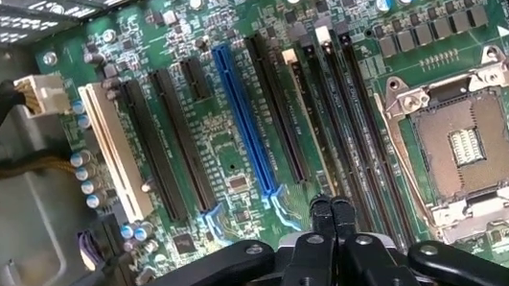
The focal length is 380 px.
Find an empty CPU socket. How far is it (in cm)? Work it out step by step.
Pixel: (469, 147)
Opposite edges: (445, 78), (488, 212)
Apparent size = √((488 − 445)² + (212 − 78)²) = 141 px
Physical size ≈ 8.2 cm
Distance from the camera = focal length × physical size ÷ apparent size = 380 × 8.2 ÷ 141 = 22.1 cm
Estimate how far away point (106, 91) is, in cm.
22.4
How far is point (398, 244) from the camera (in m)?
0.225
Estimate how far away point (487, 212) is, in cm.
21.4
